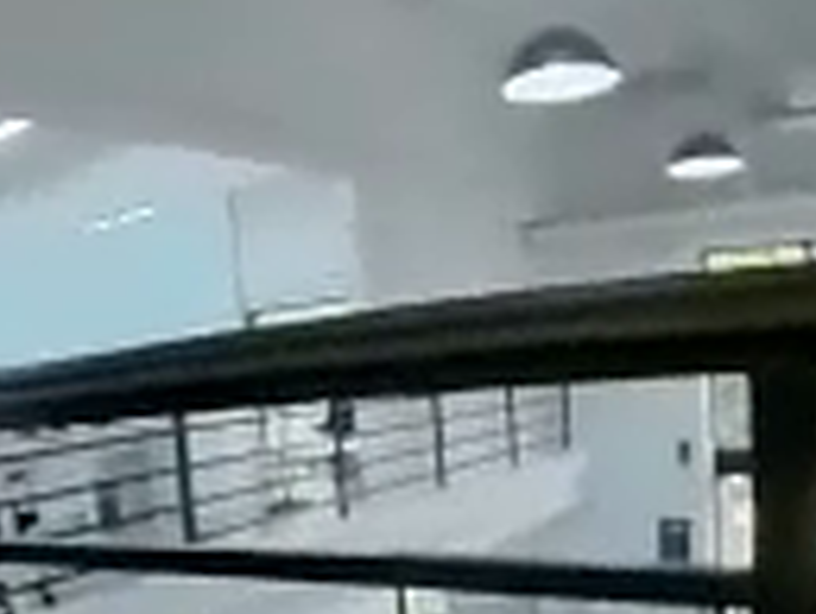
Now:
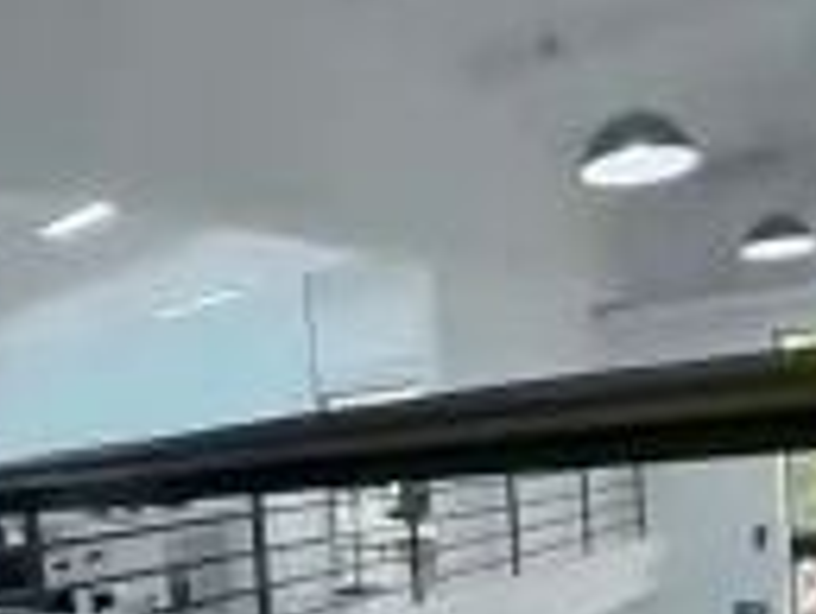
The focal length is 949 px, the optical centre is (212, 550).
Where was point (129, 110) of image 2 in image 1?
[44, 25]
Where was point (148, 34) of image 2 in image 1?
out of view
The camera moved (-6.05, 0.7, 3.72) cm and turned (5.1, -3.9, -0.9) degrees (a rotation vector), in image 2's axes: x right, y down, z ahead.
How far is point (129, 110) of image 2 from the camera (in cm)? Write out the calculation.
In image 1: (44, 25)
Lens distortion: too large to triangulate
Depth by eye ≈ 365.1 cm
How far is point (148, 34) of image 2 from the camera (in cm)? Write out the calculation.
In image 1: out of view, so can't triangulate
Depth by eye ≈ 364.3 cm
